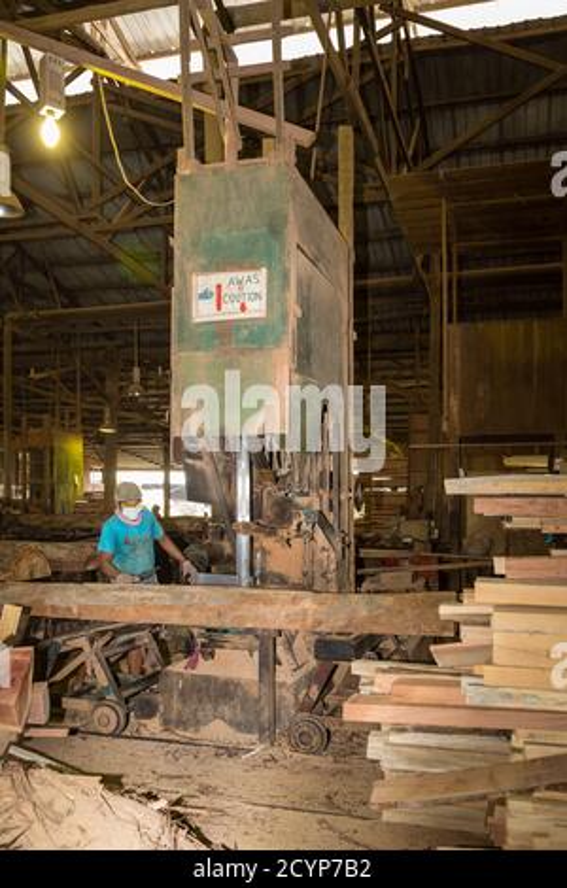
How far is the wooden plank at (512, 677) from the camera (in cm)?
307.6
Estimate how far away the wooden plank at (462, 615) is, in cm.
350.6
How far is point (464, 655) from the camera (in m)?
3.50
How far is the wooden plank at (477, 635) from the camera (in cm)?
350.0
